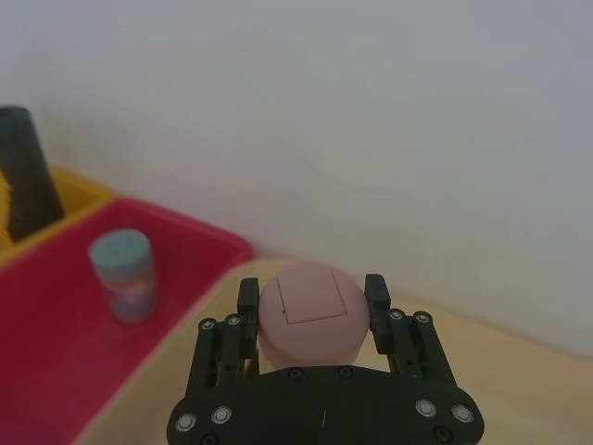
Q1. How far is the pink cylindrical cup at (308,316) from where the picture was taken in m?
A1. 0.152

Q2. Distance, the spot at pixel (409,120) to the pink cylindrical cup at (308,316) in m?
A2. 0.155

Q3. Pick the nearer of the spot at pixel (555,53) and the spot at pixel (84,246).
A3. spot at pixel (555,53)

